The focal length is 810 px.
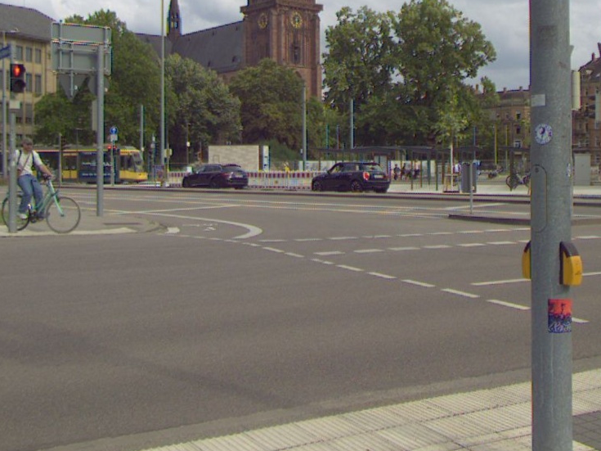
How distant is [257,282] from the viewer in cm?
861

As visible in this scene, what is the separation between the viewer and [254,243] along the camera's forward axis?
11.9m

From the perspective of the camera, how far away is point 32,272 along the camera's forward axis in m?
9.03

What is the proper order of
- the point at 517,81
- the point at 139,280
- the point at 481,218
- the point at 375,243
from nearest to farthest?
the point at 517,81 → the point at 139,280 → the point at 375,243 → the point at 481,218

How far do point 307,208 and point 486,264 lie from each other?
42.7 feet

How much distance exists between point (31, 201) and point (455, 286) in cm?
993

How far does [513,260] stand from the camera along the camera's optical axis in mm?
3926

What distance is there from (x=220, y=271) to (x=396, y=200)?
1671 cm

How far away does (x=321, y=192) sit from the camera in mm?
30489

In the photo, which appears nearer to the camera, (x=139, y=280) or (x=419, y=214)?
(x=139, y=280)

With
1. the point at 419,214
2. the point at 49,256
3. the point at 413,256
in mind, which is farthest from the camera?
the point at 419,214

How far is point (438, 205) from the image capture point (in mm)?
22474

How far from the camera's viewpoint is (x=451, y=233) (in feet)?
45.2

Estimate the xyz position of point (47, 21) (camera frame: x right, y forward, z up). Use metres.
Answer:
(-6.97, 21.59, 5.38)

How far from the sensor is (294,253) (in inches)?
431

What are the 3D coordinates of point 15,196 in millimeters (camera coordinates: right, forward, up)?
(-5536, 15486, 547)

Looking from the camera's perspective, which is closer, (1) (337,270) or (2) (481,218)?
(1) (337,270)

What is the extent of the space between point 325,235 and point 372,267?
349cm

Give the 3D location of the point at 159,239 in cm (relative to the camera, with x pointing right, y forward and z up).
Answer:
(-217, 1232, -19)

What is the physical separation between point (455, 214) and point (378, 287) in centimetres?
1080

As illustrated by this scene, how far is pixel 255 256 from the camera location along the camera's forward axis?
34.9 ft

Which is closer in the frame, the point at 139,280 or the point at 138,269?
the point at 139,280

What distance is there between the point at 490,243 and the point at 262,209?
11312 mm
